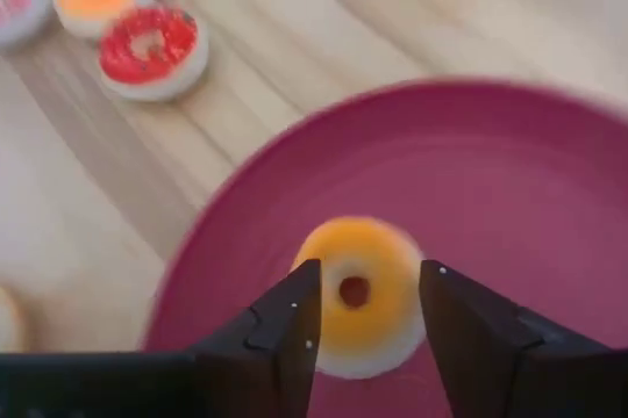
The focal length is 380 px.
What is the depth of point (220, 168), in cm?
16.1
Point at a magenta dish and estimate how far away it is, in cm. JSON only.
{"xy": [576, 197], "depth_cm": 13.1}
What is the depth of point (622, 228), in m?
0.124
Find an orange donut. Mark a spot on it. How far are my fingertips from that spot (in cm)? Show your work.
Where the fingertips would meet: at (377, 276), depth ≈ 10.9 cm
Orange donut: at (355, 292), depth ≈ 12.5 cm
Ahead = object depth - fingertip depth = 12.5 - 10.9 = 1.6 cm
Right of the fingertips ≈ -0.6 cm
Down from the fingertips ≈ 0.8 cm
Straight-line distance = √(ahead² + right² + down²) = √(1.6² + (-0.6)² + 0.8²) = 1.9 cm
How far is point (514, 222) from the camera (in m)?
0.137
